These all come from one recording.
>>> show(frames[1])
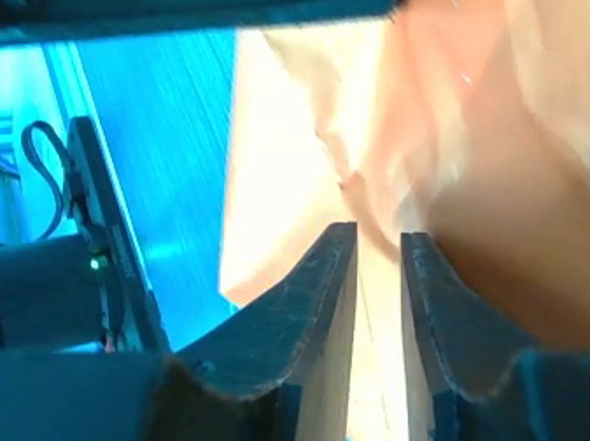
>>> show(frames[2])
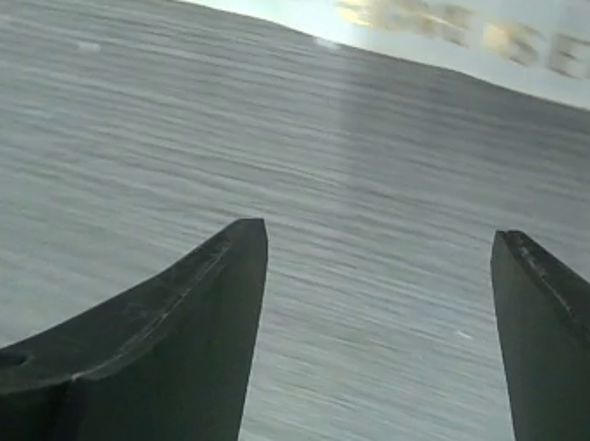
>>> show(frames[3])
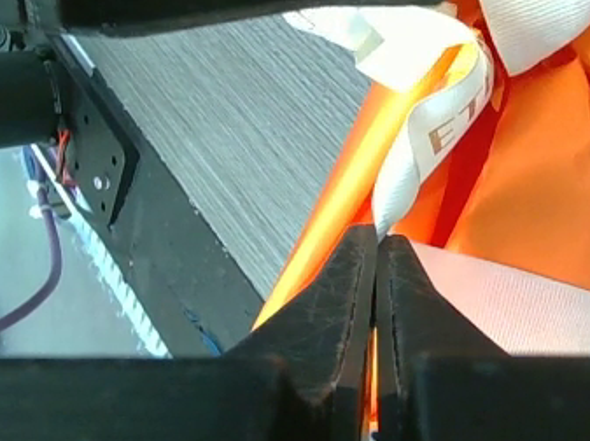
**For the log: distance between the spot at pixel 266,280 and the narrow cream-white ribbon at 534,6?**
9.4 in

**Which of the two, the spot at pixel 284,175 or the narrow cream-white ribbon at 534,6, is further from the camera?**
The spot at pixel 284,175

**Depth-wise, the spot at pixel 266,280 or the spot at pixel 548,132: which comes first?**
The spot at pixel 548,132

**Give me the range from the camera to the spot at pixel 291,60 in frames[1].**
7.2 in

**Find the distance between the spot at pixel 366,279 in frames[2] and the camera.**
8.4 in

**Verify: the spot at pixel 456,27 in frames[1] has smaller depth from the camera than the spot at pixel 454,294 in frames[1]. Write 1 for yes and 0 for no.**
0

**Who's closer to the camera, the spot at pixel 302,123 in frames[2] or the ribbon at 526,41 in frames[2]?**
The ribbon at 526,41 in frames[2]

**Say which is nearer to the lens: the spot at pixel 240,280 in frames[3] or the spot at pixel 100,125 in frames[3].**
The spot at pixel 240,280 in frames[3]

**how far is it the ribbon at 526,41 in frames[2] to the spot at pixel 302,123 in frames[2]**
2.7 in

